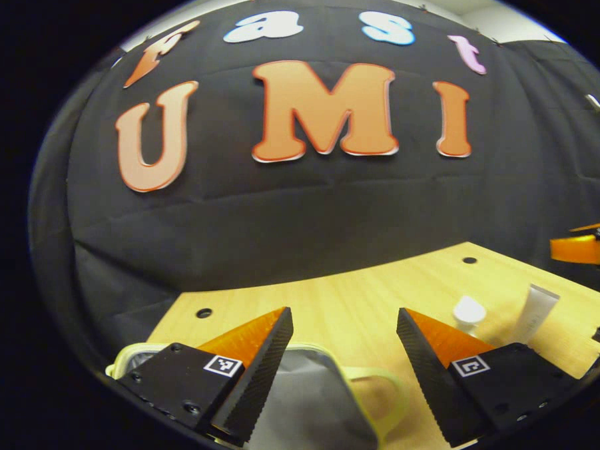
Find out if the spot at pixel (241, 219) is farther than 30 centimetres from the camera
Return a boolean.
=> true
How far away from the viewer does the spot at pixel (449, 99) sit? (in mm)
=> 453 millimetres
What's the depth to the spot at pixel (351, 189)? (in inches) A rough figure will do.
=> 22 inches
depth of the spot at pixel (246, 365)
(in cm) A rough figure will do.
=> 8 centimetres
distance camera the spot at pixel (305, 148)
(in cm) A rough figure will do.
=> 50 centimetres
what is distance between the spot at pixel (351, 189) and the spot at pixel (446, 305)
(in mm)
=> 431 millimetres
